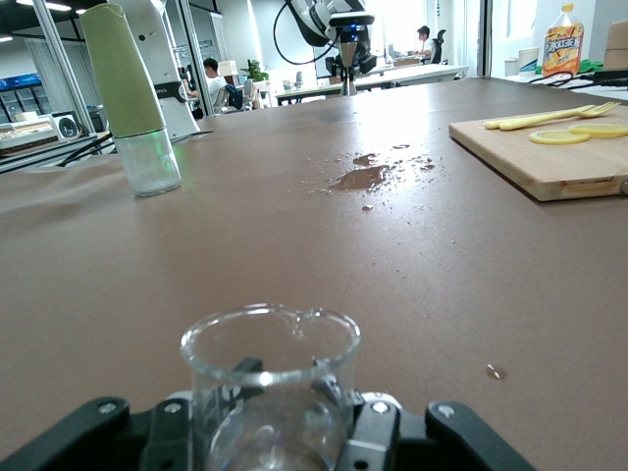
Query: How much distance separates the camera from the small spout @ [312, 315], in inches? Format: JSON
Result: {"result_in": 7.4}
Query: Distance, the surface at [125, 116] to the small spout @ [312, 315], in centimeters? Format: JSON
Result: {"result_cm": 43.9}
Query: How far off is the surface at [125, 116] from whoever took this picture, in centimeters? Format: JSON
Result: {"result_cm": 49.2}
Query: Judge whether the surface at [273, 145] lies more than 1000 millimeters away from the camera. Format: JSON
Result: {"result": false}
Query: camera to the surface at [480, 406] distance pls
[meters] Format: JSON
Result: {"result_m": 0.147}
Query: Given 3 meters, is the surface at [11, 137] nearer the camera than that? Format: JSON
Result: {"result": true}
